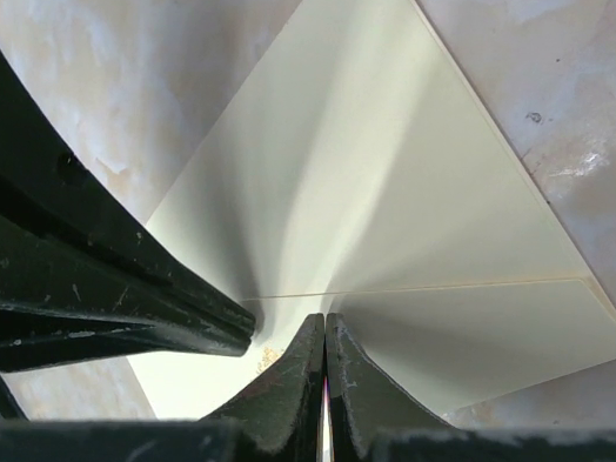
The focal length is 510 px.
From where the camera sits, does the point at (381, 408) lie nearer than the point at (155, 441)? -> nope
Assess if the point at (362, 166) is at a larger distance from the camera than the point at (265, 161). -> nope
How much distance lies between the point at (333, 138) and the point at (155, 441), point to point? Round it. -> approx. 11 cm
With the point at (40, 120) as zero, what's the depth of the point at (115, 381)? Round it. -> approx. 17 cm
Depth estimate for the point at (333, 138), please. Round it. -> approx. 14 cm
How far from the point at (115, 381) is the point at (381, 408)? Round it. -> approx. 24 cm
